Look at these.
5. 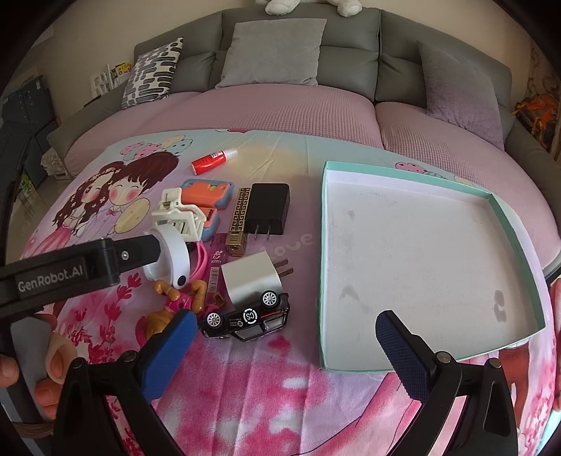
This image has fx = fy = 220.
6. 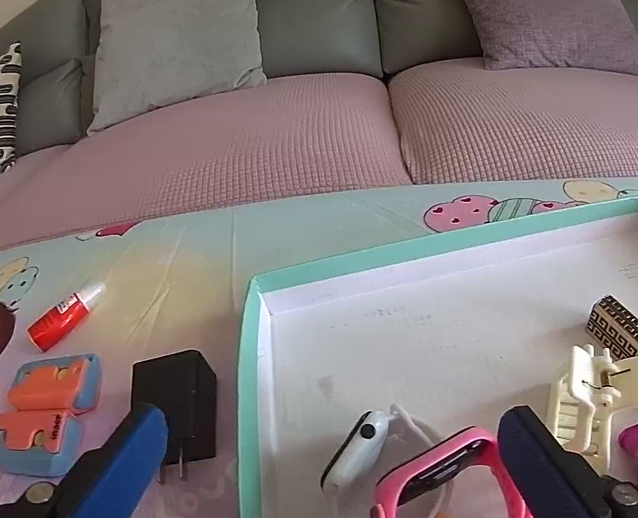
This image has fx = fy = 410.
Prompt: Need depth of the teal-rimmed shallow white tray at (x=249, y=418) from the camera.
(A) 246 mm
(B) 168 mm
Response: B

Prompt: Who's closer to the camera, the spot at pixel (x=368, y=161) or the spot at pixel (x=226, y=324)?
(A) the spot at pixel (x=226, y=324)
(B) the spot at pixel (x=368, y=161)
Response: A

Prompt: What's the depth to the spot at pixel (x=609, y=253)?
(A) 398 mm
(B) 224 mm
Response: B

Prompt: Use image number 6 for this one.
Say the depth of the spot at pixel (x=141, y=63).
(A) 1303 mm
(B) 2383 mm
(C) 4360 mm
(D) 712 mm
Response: D

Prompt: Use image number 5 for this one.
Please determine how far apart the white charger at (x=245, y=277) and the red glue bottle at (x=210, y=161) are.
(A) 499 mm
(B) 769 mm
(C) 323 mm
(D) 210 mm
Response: D

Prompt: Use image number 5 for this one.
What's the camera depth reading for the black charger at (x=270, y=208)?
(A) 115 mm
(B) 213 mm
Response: B

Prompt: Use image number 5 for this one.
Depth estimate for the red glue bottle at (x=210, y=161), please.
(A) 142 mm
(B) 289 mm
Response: B

